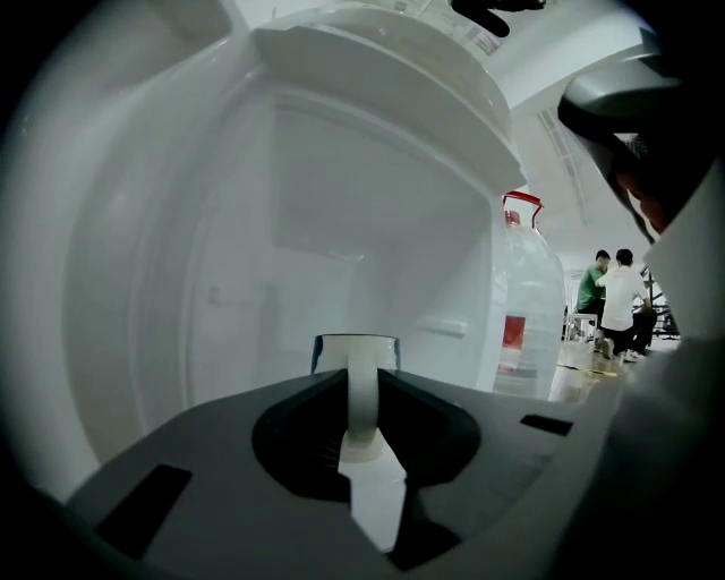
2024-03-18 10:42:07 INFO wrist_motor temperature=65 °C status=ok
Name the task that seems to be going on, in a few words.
Holding a cup by its handle
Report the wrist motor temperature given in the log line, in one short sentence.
The wrist motor temperature is 65 °C.
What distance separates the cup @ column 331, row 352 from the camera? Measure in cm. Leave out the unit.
10.6
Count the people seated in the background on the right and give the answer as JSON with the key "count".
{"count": 2}
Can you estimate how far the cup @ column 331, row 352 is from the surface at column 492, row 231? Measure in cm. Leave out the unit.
19.4
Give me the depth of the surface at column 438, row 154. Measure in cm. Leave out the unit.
12.5
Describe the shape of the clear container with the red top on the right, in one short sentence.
It is roughly cylindrical and narrows towards the top.
